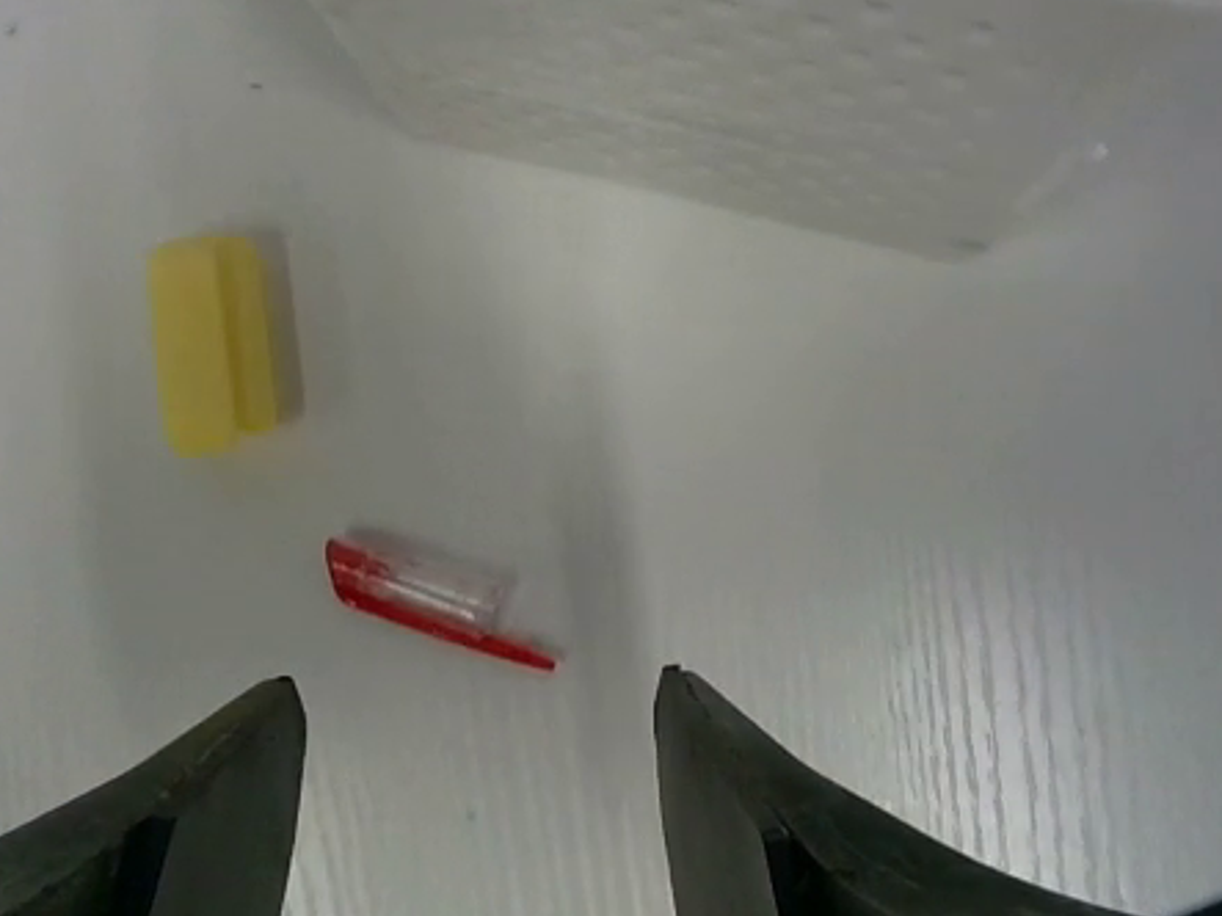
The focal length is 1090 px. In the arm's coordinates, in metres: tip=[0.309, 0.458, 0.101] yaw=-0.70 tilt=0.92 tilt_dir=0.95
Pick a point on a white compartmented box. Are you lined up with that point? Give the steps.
White compartmented box: pixel (740, 51)
Where the gripper would land if it went straight down: (527, 665)
Gap right in the picture ≈ 0.037 m
Gap up in the picture ≈ 0.086 m
Picture right, in the arm's axes = (cos(yaw), sin(yaw)) = (cos(-0.70), sin(-0.70)) = (0.765, -0.644)
Picture up, in the arm's axes = (-sin(yaw), cos(yaw)) = (0.644, 0.765)
Move = gap right × picture right + gap up × picture up = 0.037 × (0.765, -0.644) + 0.086 × (0.644, 0.765) = (0.084, 0.042) m
Target = tip + move = (0.309, 0.458) + (0.084, 0.042) = (0.393, 0.500) m
Distance to move = √(0.084² + 0.042²) = 0.094 m
Lined up (within 0.02 m)? 0.094 ≥ 0.02, so no
